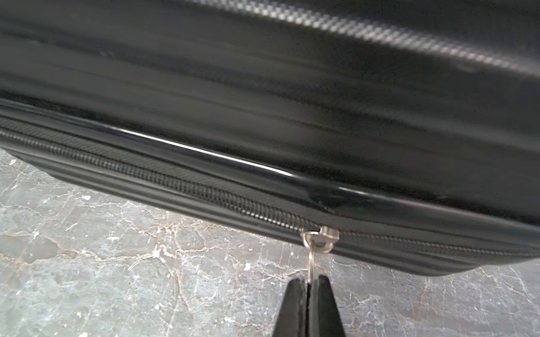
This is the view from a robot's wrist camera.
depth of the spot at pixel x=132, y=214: 8.8 inches
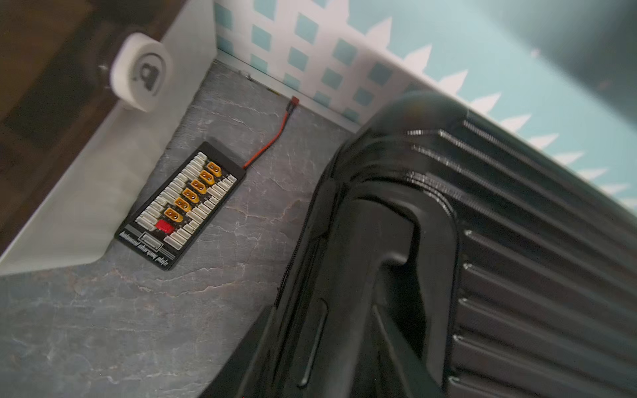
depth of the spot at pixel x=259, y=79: 14.3 inches
